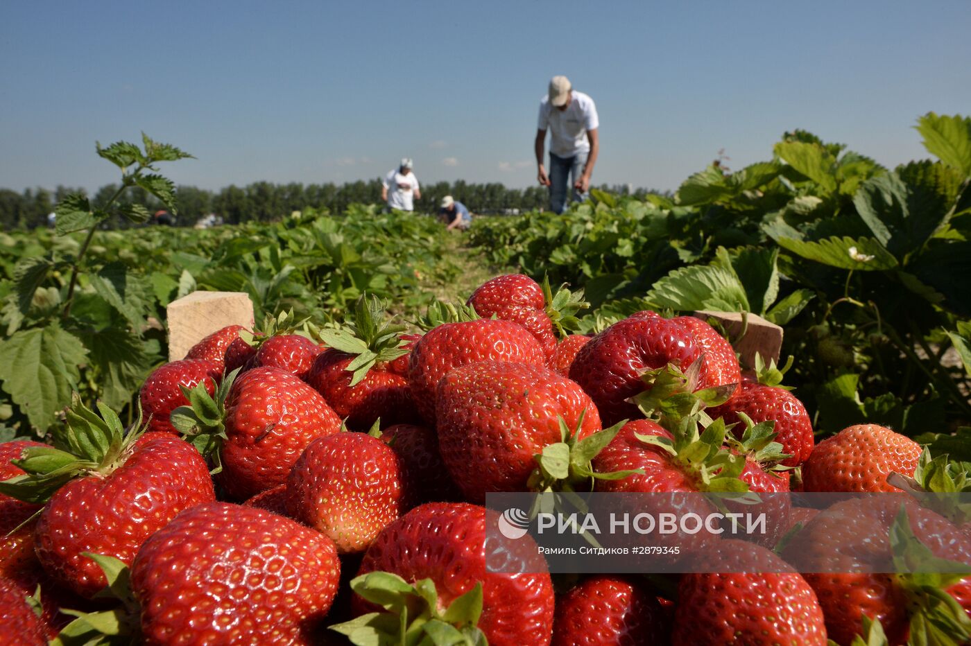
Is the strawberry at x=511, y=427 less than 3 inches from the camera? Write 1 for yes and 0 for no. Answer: 0
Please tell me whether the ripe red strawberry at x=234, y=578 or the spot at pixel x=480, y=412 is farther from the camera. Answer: The spot at pixel x=480, y=412
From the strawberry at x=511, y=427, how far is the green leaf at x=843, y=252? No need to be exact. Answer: 11 inches
